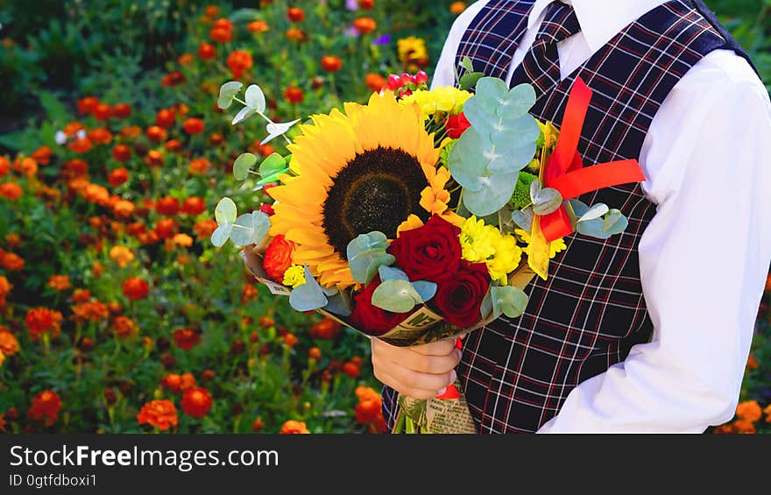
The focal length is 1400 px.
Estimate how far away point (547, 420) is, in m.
1.523
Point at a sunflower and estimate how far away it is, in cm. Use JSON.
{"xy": [356, 181], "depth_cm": 130.9}
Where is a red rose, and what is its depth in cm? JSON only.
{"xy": [428, 251], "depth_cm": 124.9}
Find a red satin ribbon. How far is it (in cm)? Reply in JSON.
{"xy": [574, 170], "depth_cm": 129.3}
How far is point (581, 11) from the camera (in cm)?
144.3
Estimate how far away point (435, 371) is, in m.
1.451
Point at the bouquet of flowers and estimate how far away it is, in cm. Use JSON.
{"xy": [419, 210], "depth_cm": 128.9}
